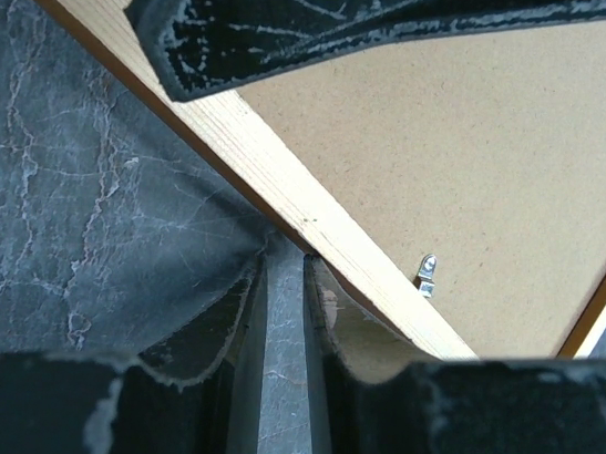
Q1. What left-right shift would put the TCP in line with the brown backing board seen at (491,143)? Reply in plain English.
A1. The lateral move that lines the hand up with the brown backing board seen at (491,143) is 8.4 cm right.

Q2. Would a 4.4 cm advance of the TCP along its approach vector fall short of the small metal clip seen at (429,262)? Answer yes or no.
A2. no

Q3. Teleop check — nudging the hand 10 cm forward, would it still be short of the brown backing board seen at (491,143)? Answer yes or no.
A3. no

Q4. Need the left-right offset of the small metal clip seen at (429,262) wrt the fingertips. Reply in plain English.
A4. To be in line with the small metal clip seen at (429,262), the fingertips should slide 5.7 cm right.

